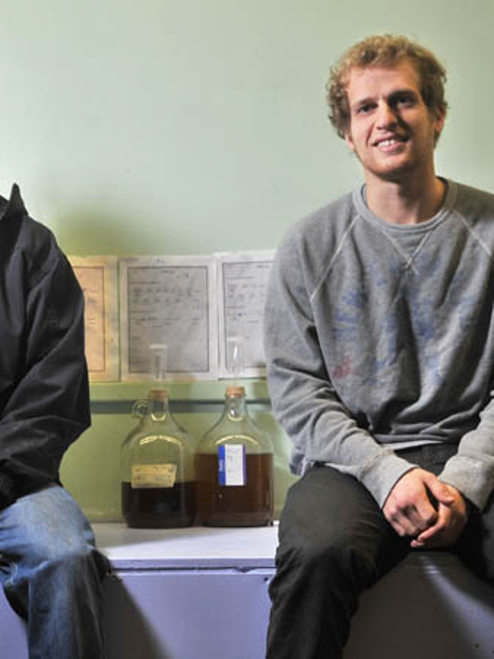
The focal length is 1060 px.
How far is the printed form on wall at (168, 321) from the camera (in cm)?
224.6
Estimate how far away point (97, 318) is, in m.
2.25
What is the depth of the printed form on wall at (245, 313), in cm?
224.0
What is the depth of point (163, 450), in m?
2.11
